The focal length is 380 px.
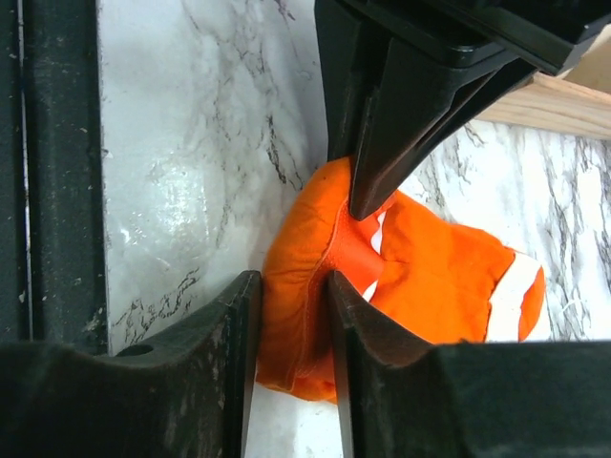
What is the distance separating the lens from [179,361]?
2.53 inches

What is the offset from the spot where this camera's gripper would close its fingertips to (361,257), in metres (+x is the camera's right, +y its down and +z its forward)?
(0.028, -0.009, 0.006)

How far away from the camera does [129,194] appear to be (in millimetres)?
134

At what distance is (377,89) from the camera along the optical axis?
0.376 feet

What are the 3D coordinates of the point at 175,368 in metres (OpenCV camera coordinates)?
(-0.022, 0.023, 0.062)

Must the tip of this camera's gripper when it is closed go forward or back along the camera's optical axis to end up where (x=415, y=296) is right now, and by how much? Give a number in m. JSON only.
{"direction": "forward", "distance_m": 0.025}

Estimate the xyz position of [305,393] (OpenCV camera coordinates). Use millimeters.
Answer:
(-1, 62, 144)

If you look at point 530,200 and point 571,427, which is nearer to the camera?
point 571,427

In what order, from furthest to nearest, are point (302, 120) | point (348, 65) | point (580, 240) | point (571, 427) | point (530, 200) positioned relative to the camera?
1. point (580, 240)
2. point (530, 200)
3. point (302, 120)
4. point (348, 65)
5. point (571, 427)

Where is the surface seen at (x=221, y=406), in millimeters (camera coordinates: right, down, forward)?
(-21, 43, 92)

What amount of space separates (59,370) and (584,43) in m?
0.098

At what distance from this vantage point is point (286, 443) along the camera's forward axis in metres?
0.156

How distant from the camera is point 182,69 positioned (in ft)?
0.485

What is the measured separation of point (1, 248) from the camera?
116 millimetres

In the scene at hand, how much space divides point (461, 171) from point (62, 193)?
0.676ft

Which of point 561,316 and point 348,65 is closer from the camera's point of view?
point 348,65

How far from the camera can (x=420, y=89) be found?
0.314ft

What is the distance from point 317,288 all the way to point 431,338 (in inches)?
2.89

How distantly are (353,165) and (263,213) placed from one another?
44 millimetres

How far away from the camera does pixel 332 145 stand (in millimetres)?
144

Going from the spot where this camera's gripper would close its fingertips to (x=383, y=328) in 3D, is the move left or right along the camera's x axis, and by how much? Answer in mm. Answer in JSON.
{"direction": "right", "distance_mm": 23}

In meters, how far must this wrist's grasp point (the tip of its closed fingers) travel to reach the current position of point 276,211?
0.033

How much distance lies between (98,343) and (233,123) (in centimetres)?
9.8

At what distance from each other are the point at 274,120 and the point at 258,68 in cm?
2.4

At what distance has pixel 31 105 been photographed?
0.125 meters

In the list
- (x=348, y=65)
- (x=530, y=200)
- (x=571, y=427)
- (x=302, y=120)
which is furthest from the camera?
(x=530, y=200)
